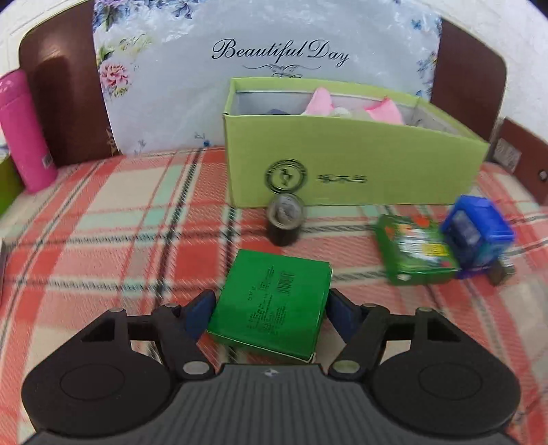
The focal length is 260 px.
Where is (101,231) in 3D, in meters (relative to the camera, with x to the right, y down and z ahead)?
(-0.160, 0.000, 0.202)

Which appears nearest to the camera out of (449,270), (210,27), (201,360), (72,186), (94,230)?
(201,360)

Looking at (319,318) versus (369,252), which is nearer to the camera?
(319,318)

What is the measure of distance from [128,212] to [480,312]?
1.112 feet

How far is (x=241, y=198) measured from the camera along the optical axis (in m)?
0.221

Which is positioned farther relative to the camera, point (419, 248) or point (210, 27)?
point (210, 27)

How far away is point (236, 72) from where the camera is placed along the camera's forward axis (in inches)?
10.75

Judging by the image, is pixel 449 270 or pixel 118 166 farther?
pixel 118 166

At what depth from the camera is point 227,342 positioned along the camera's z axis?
0.124m

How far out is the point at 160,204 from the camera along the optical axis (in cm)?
23.0

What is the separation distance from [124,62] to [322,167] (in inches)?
11.10

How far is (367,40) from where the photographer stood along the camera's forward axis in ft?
0.816

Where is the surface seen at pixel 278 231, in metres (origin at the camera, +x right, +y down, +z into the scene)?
(0.006, 0.000, 0.191)

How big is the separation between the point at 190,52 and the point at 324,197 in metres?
0.239

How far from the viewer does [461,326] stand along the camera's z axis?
0.485 ft

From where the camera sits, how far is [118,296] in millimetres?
159

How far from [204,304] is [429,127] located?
1.189ft

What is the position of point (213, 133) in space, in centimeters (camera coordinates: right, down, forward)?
(-7.9, -13.7, 33.0)

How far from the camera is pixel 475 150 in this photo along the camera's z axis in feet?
0.639

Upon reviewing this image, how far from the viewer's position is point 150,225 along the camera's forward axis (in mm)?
211

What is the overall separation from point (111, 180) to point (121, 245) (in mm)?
125

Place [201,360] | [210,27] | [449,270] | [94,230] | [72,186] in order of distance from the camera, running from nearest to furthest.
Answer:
[201,360], [449,270], [94,230], [210,27], [72,186]

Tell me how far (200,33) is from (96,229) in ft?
0.825
